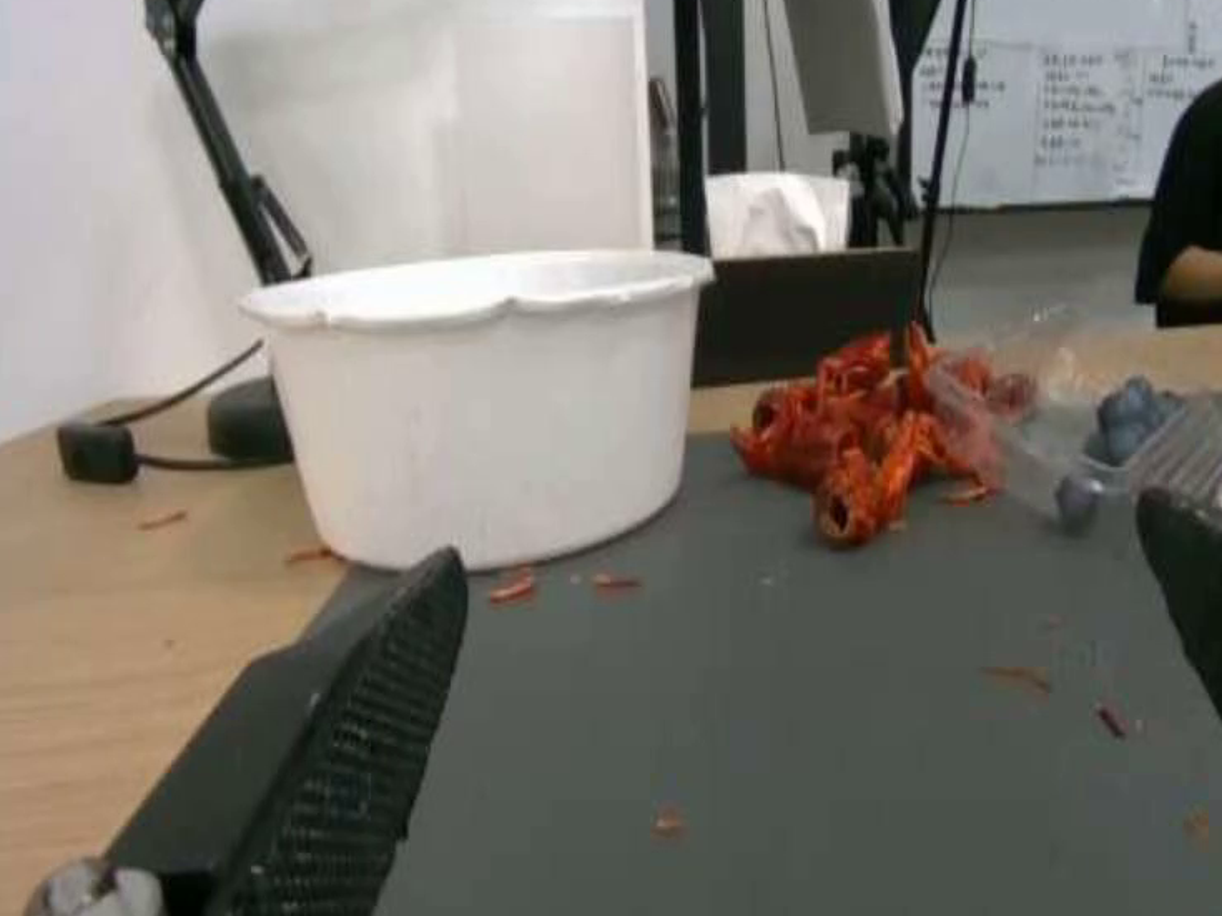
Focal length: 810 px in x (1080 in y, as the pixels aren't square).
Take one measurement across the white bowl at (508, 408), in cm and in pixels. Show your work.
Real size ≈ 17.6 cm
Edges: (291, 435), (689, 387)
Size in pixels = √((689 - 291)² + (435 - 387)²) = 401 px
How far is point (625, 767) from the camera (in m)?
0.23
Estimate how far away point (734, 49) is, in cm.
85.6
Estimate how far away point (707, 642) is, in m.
0.28
